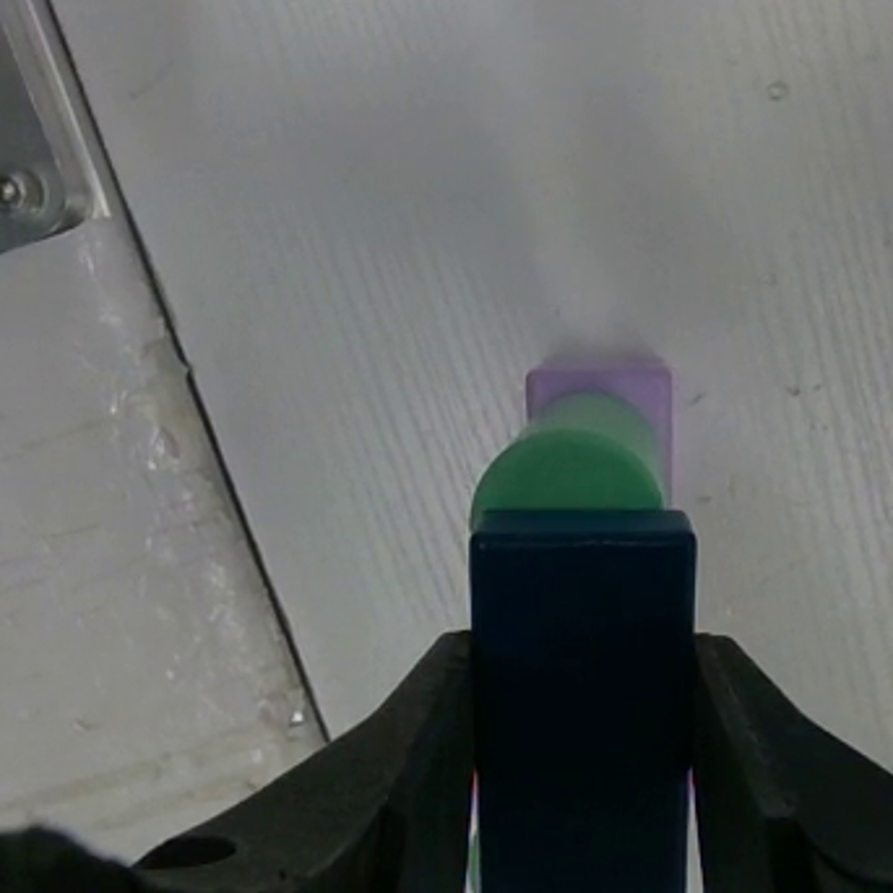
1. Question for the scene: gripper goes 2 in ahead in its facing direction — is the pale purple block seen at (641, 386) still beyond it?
yes
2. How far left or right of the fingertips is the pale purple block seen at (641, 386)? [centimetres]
right by 1.0 cm
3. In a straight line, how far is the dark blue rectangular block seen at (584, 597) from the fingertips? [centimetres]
about 1.5 cm
